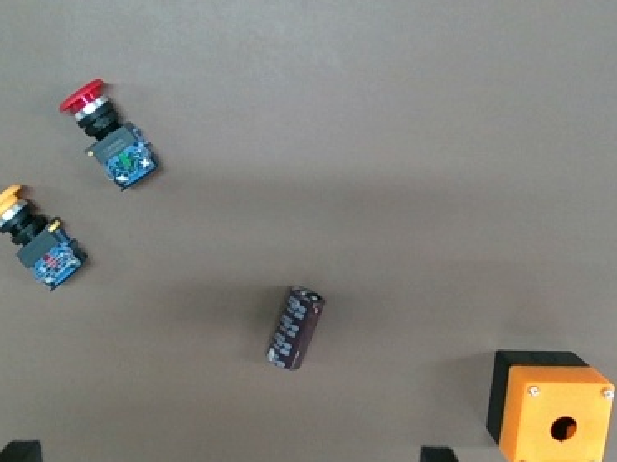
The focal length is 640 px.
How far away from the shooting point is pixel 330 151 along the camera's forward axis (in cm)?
50.6

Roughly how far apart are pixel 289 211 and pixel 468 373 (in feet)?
0.70

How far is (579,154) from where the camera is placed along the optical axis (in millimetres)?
524

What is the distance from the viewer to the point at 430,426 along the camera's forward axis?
56.9 cm

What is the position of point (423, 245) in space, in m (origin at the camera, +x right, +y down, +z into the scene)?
(0.094, 0.012, 0.531)

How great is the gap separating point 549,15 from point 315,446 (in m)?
0.40

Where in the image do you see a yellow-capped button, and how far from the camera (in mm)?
(27, 227), 473 mm

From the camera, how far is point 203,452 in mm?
556

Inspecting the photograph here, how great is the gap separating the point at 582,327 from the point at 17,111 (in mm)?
496

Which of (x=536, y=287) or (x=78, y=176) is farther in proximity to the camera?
(x=536, y=287)

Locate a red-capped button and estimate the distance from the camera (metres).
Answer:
(102, 128), 0.464 metres

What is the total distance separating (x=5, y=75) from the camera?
0.47m

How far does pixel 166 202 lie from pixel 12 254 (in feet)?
0.43

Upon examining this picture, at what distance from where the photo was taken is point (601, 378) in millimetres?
518

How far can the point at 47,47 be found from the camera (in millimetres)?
469

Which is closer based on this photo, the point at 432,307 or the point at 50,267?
the point at 50,267

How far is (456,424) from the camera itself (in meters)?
0.57

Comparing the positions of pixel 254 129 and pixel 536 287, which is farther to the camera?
pixel 536 287

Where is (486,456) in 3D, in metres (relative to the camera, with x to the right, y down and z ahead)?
(0.159, 0.202, 0.581)

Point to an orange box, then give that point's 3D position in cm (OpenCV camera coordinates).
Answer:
(553,414), at (19.0, 14.3, 50.7)
